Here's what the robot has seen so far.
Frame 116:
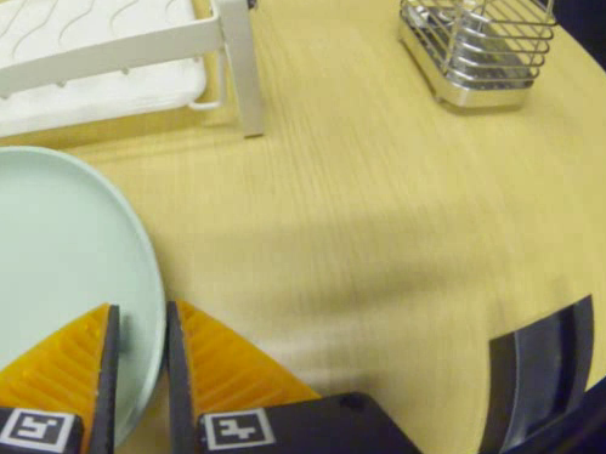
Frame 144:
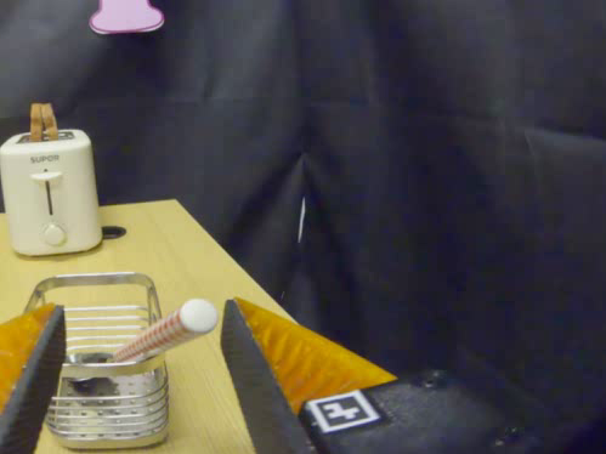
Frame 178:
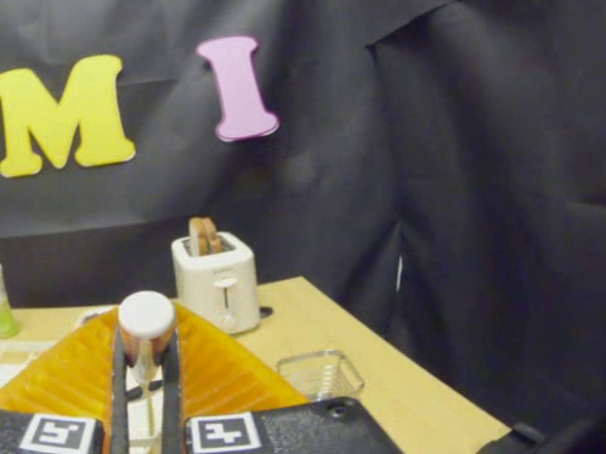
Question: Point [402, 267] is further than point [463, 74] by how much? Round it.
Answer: approx. 39cm

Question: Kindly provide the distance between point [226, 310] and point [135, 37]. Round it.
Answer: approx. 79cm

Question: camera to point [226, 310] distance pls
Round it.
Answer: approx. 63cm

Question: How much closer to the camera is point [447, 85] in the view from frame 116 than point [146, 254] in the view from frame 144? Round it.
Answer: 26cm

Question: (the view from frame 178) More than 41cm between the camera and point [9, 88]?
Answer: yes

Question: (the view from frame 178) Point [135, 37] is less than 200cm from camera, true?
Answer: yes

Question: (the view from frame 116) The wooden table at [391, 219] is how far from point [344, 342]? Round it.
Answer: approx. 7cm

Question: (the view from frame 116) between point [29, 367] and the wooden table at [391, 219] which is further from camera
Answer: the wooden table at [391, 219]

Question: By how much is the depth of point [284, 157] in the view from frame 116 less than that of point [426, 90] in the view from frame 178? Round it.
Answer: 67cm

